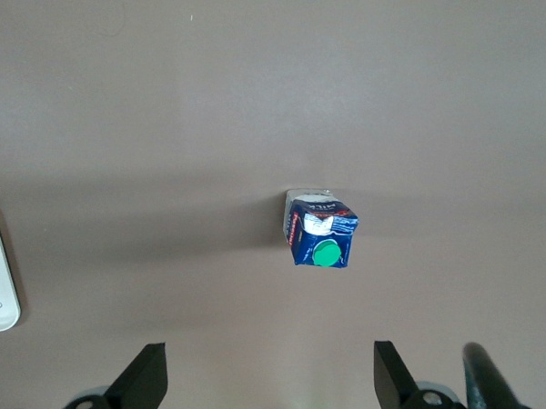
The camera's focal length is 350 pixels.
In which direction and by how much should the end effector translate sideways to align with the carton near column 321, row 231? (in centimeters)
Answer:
4.5cm to the right
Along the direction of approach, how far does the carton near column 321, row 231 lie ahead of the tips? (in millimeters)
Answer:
239mm
